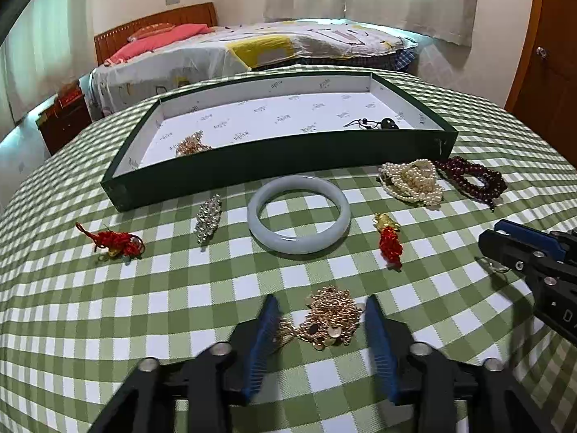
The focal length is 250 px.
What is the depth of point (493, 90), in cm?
116.1
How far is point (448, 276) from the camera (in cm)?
14.5
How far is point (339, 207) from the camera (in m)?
0.169
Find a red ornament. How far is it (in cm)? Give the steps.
Location: (391, 247)
Endpoints: (383, 228), (399, 267)
Span in the image = sqrt((399 - 383)**2 + (267 - 228)**2) = 42 px
Actual span ~ 2.6 cm
Depth = focal length * actual span / span in the image = 250 * 2.6 / 42 = 15.5 cm
